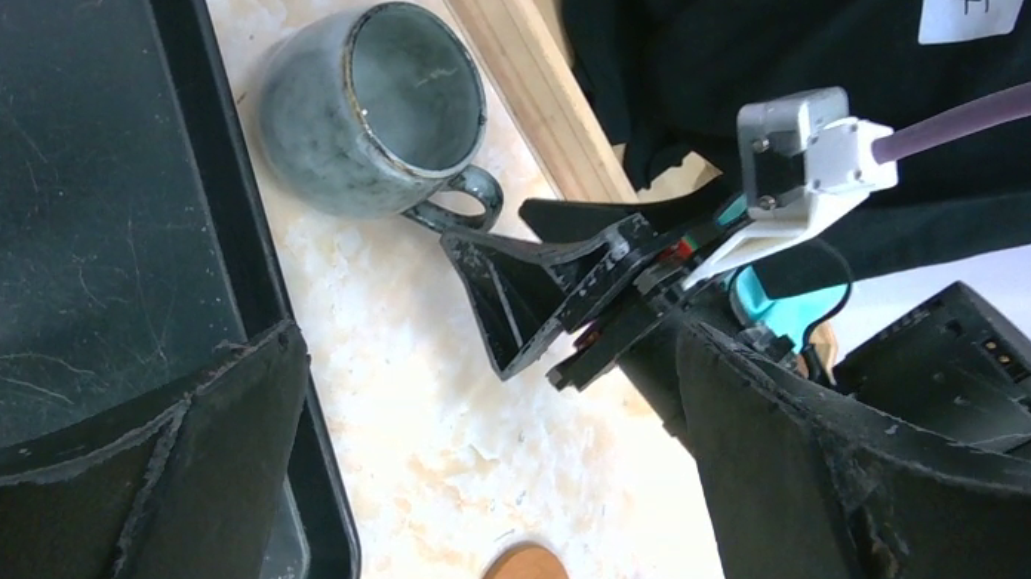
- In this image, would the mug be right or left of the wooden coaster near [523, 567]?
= left
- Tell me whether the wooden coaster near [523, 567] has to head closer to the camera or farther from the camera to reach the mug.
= closer
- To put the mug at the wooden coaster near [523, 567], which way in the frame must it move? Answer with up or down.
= down
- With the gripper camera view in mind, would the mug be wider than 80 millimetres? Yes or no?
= yes
